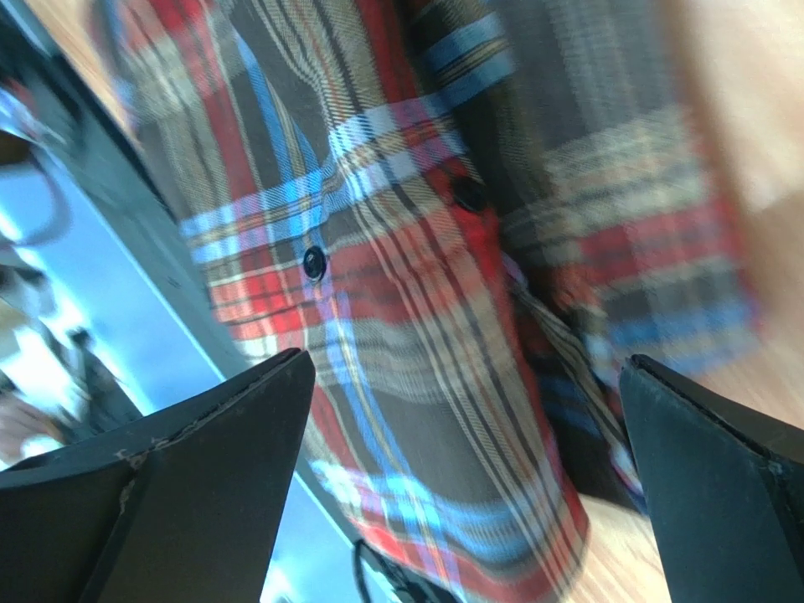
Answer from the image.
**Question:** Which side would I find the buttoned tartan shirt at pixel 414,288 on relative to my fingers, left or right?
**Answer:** left

